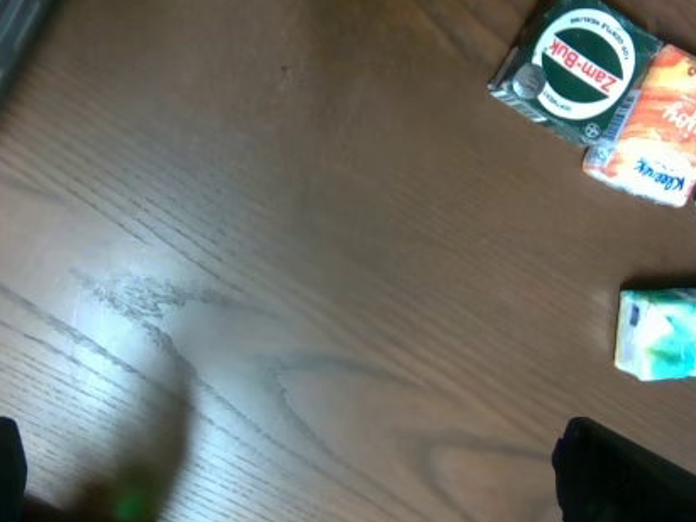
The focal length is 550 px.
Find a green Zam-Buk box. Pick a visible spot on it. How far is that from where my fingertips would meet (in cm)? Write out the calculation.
Where the fingertips would meet: pixel (279, 452), depth ~ 9.5 cm
Green Zam-Buk box: pixel (576, 63), depth ~ 28.8 cm
Forward = object depth - fingertip depth = 28.8 - 9.5 = 19.3 cm
Right of the fingertips ~ 15.4 cm
Down from the fingertips ~ -13.6 cm
Straight-line distance = sqrt(forward**2 + right**2 + down**2) = sqrt(19.3**2 + 15.4**2 + (-13.6)**2) = 28.2 cm
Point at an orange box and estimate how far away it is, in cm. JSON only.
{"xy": [651, 160], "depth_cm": 29.5}
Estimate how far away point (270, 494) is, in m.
0.37
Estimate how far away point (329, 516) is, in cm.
37.2
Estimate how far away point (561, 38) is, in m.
0.28
